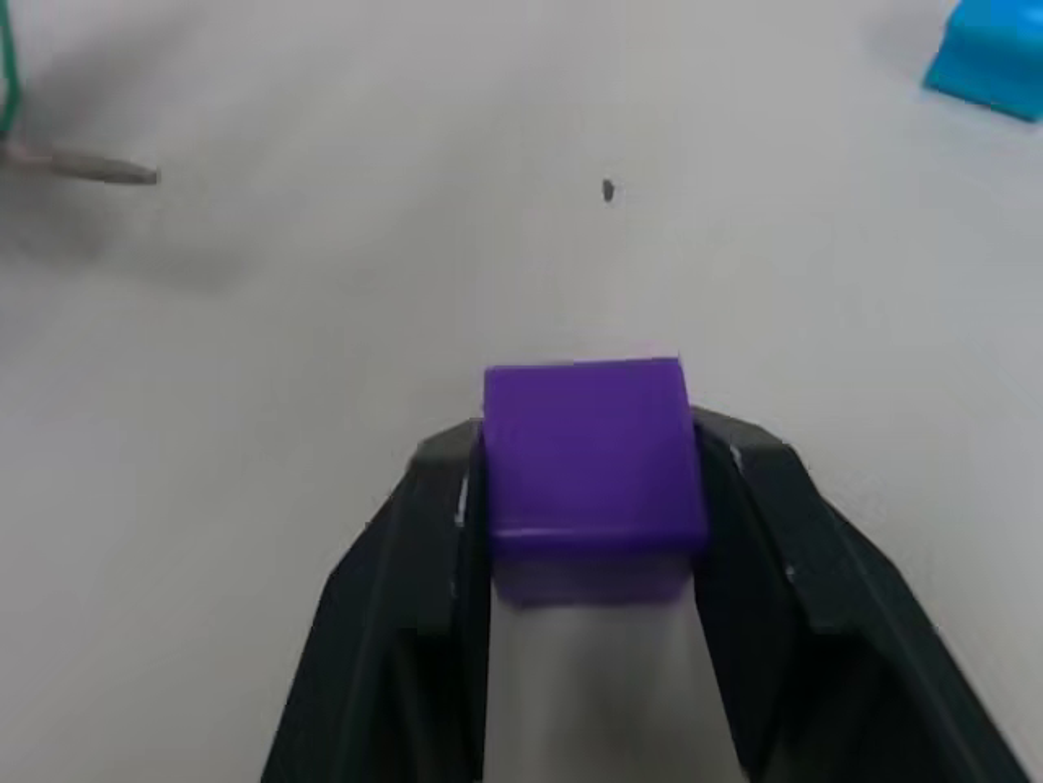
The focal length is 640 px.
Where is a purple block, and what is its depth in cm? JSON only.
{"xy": [587, 449], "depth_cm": 8.3}
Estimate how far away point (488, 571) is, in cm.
8.1
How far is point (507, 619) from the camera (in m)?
0.096
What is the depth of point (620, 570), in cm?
8.4
